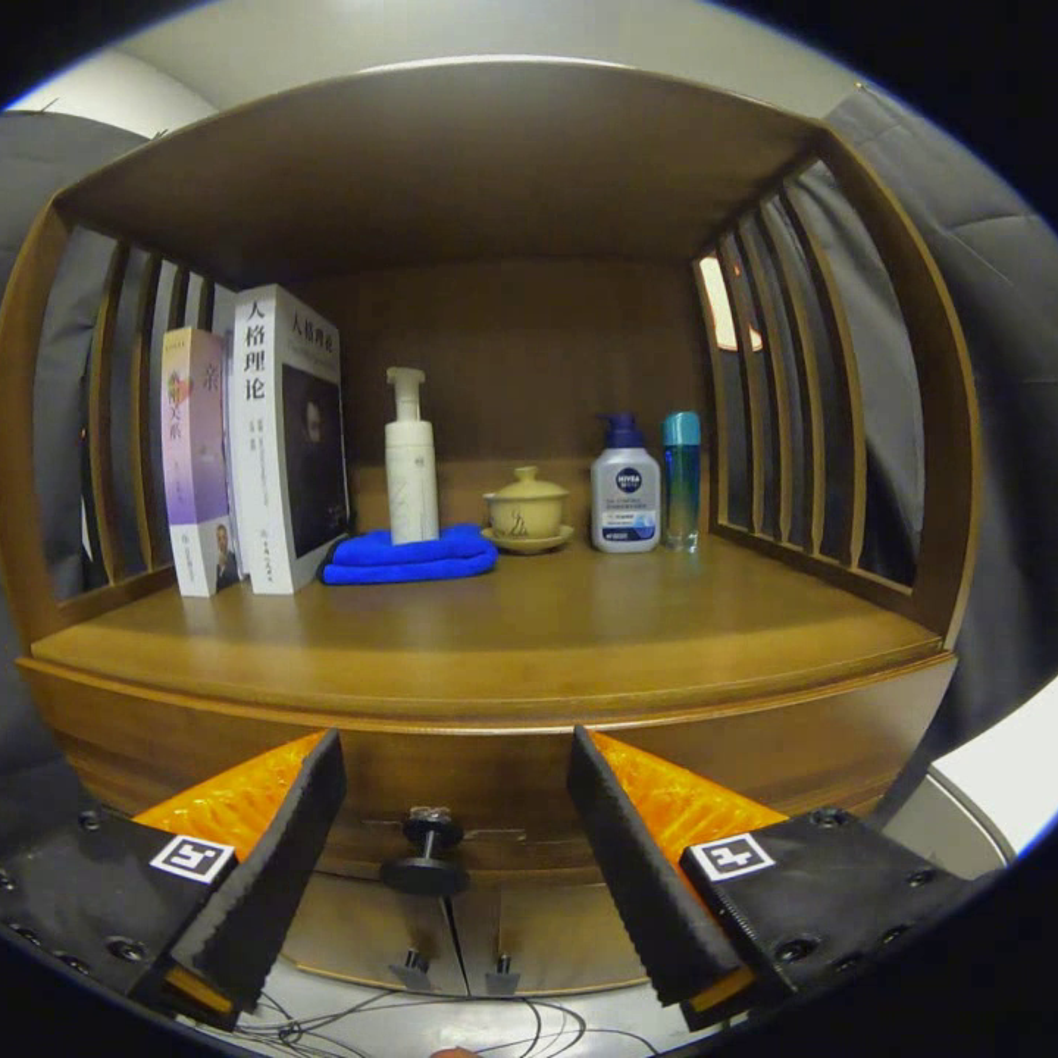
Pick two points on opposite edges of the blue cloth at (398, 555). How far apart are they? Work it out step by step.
Actual size ≈ 12.6 cm
Endpoints: (330, 561), (495, 548)
Size in the image = sqrt((495 - 330)^2 + (561 - 548)^2) = 166 px
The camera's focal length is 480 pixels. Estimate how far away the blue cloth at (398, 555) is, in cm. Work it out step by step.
Distance = focal length * actual size / size in the image = 480 * 12.6 / 166 = 36.4 cm
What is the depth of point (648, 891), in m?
0.065
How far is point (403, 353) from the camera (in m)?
0.477
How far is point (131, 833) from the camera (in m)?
0.062
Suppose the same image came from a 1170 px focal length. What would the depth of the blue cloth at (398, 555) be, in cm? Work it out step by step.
Distance = focal length * actual size / size in the image = 1170 * 12.6 / 166 = 88.8 cm
